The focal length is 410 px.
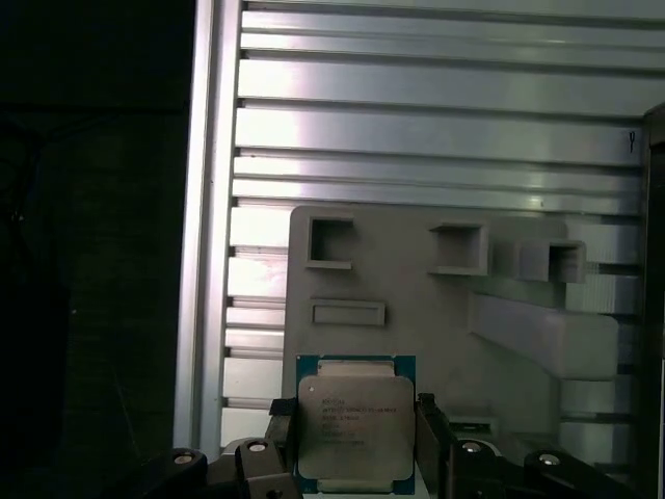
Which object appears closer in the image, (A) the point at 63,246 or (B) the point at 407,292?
(B) the point at 407,292

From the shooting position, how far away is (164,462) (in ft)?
0.335

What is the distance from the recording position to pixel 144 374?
115.4 centimetres

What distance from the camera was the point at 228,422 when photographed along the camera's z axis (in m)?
0.325

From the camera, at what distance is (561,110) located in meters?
0.329

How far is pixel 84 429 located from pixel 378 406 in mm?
1304

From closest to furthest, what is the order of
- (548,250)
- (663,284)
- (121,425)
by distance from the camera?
(548,250) → (663,284) → (121,425)

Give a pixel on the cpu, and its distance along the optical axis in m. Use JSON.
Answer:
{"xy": [356, 417], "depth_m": 0.149}

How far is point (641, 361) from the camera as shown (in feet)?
1.025

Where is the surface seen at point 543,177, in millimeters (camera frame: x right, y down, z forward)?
(171, -61, 329)

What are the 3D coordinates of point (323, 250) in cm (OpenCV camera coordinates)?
(-0.5, -0.3, 32.1)

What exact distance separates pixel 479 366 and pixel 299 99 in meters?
0.254

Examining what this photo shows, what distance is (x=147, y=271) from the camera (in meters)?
1.167

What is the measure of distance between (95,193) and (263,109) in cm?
104.9

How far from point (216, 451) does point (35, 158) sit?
3.632 feet

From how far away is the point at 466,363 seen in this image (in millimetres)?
319

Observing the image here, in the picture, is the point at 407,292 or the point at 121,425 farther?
the point at 121,425

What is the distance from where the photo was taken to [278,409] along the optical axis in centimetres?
14.3
